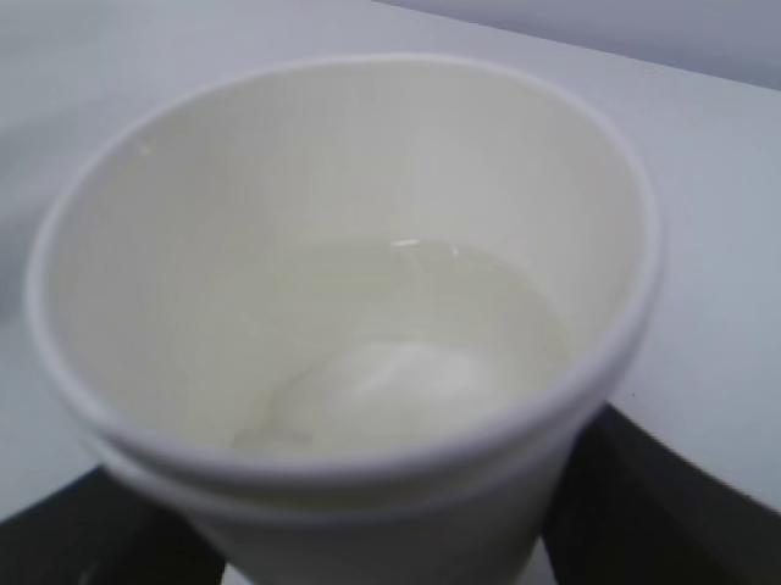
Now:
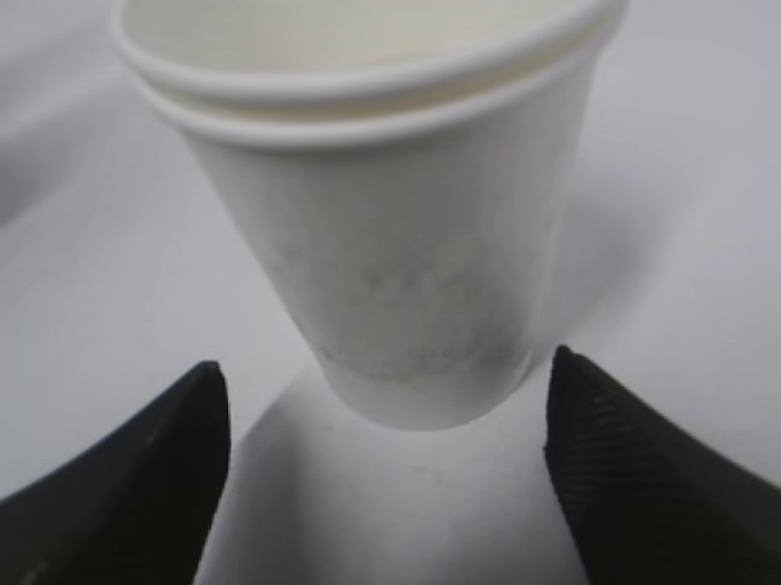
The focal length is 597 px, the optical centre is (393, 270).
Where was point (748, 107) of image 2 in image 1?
[722, 296]
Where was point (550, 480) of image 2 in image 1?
out of view
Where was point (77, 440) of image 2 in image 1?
out of view
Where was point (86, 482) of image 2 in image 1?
on the gripper
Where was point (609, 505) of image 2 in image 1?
on the gripper
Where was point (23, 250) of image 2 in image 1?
out of view
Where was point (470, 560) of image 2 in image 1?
out of view
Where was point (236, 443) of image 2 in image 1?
out of view
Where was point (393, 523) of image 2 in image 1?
out of view
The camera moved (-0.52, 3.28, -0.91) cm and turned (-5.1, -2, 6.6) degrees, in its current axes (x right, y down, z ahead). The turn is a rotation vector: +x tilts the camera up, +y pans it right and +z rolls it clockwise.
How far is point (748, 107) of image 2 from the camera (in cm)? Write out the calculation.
Match in image 1: (722, 296)
Lens distortion: small
With the camera's turn undone = (722, 296) rotated by (5.1, 2, -6.6) degrees = (748, 203)
Parallax in y = 203 - 107 = 96 px
Pixels from centre = 203 - 270 = -67 px
Depth = (focal length × move down - pixels from centre × move ahead) / parallax = (597 × 3.28 - (-67) × (-0.91)) / 96 = (1958.16 - 60.97) / 96 = 1897.19 / 96 = 19.8 cm
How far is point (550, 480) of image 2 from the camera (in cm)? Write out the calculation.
Match in image 1: out of view, so can't triangulate
Depth by eye ≈ 12.3 cm
